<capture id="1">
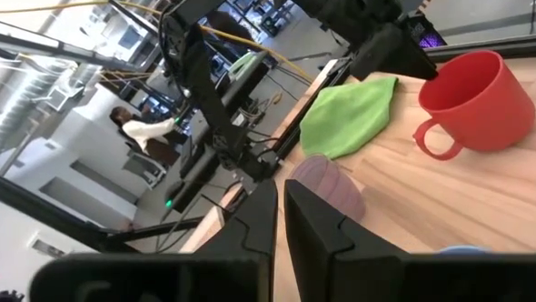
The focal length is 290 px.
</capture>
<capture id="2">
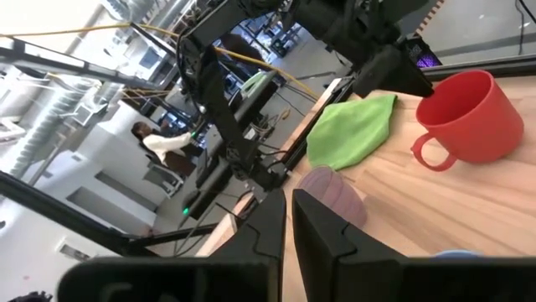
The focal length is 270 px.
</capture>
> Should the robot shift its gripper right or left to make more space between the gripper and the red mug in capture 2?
left
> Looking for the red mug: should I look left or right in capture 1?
right
